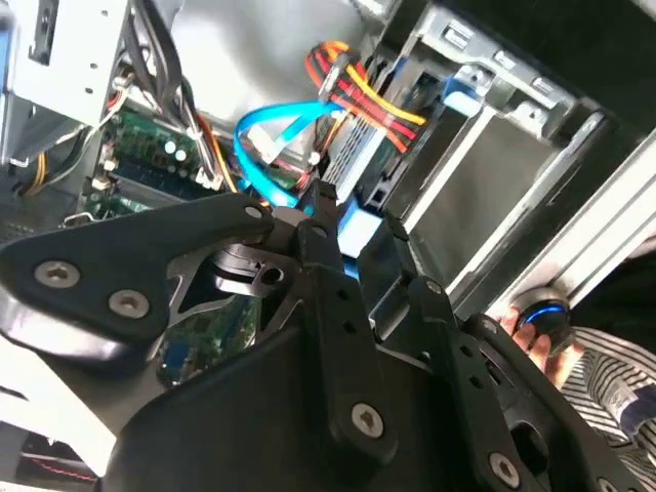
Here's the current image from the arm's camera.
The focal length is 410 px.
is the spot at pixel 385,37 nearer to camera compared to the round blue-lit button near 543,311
yes

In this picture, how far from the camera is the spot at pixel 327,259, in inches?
around 4.2 in

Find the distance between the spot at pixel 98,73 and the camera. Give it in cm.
around 15.6 cm

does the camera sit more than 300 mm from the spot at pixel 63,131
no

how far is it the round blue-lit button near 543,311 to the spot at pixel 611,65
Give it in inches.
around 13.9 in

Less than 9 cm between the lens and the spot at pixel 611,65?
no

